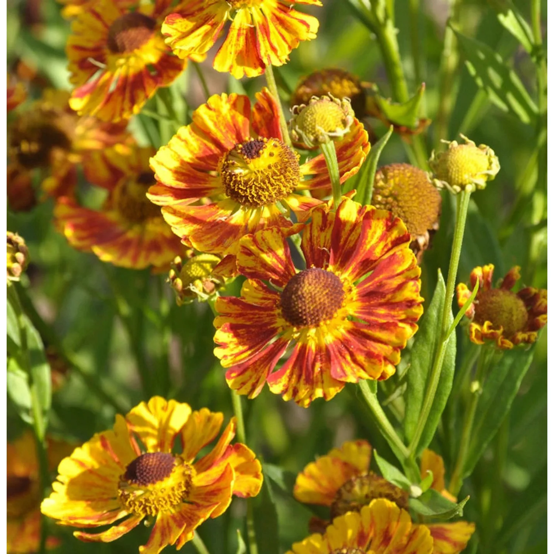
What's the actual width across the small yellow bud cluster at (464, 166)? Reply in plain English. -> That'd be about 1.5cm.
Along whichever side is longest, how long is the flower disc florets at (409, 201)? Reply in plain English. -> That's around 2.1cm.
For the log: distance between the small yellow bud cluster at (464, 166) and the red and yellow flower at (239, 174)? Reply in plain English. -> I'd say 5.5cm.
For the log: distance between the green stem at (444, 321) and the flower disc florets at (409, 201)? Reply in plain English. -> Somewhere around 3.9cm.
